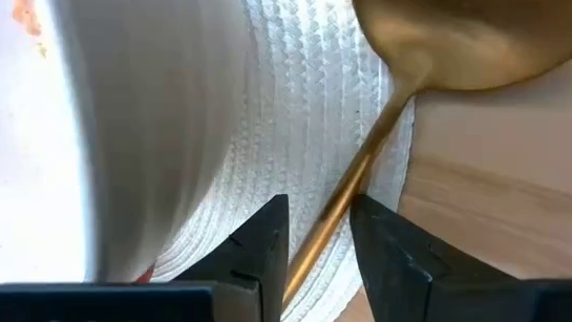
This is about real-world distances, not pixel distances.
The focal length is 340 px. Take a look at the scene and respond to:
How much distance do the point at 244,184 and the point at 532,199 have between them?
94mm

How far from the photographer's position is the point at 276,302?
3.14 inches

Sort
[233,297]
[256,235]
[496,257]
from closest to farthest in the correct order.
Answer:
[233,297]
[256,235]
[496,257]

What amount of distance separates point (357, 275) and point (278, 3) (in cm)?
9.6

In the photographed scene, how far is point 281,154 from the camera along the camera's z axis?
0.121m

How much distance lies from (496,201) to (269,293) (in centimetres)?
7.0

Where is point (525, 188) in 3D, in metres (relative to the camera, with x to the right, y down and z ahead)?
(0.065, 0.007, 0.091)

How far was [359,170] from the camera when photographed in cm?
10.9

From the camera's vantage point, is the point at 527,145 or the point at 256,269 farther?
the point at 527,145

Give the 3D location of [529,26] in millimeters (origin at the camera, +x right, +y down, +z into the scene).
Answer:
(57, -31, 77)

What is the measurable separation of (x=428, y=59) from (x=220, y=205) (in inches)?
3.77

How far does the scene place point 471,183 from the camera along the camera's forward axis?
0.320 ft

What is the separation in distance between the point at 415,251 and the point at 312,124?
0.056 m

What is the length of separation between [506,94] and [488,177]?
0.077 feet

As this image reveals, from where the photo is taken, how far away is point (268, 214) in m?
0.090

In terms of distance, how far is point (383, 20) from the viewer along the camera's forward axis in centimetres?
9.4

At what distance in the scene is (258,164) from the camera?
0.127 metres

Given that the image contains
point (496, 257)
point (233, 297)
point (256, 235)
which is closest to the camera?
point (233, 297)

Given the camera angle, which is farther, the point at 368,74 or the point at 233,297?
the point at 368,74

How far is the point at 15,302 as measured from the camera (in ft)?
0.117

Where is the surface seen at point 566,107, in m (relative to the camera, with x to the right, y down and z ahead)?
(0.068, -0.013, 0.080)

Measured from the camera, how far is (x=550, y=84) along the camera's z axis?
0.080m

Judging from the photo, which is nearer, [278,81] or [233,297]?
[233,297]
